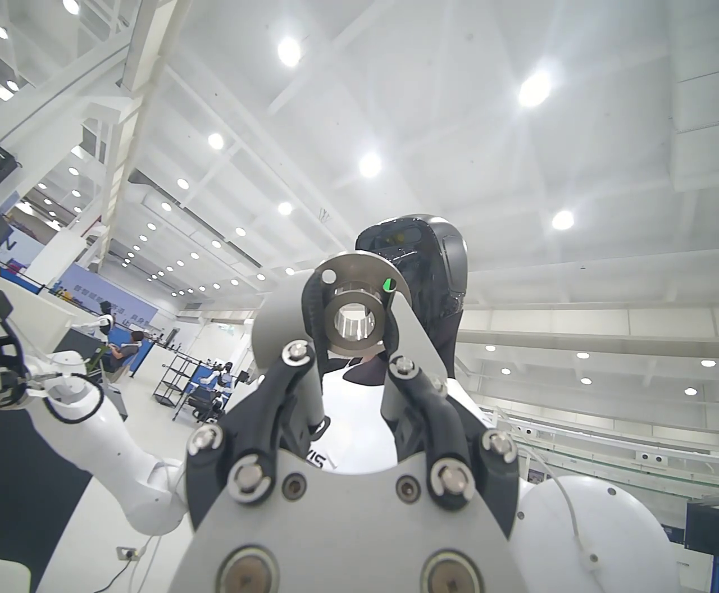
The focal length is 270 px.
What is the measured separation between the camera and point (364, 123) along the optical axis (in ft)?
12.374

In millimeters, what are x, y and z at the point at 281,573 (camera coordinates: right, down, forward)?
(-13, 51, 46)

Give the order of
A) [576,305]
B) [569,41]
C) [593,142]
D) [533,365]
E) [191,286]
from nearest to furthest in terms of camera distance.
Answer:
[569,41]
[593,142]
[576,305]
[533,365]
[191,286]

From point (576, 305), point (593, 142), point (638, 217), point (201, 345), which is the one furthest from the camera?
point (201, 345)

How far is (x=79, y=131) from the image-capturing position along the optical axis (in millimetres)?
4180

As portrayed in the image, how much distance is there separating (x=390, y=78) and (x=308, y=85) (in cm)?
115.2

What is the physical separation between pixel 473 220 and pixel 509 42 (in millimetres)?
2275

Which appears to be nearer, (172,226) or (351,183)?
(351,183)

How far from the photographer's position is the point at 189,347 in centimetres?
649.6

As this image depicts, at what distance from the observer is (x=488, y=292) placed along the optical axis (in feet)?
17.692

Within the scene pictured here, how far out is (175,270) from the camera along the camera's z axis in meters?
7.277

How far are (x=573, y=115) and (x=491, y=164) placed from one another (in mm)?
1026

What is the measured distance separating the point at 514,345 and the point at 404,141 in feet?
14.698

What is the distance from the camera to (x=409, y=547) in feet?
0.164

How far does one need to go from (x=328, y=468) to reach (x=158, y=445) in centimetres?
443.8

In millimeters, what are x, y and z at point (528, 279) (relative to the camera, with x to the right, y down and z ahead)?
(3254, -370, 4809)

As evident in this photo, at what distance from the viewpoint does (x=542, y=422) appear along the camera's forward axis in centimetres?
613.2

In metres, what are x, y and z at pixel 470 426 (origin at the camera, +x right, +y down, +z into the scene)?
(0.036, 0.038, 0.079)

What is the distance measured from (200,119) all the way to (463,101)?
414.8 centimetres

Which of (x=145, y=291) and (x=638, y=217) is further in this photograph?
(x=145, y=291)

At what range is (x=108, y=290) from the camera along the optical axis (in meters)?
6.026

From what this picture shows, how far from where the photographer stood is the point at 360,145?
4016 mm

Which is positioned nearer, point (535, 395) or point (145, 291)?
point (535, 395)
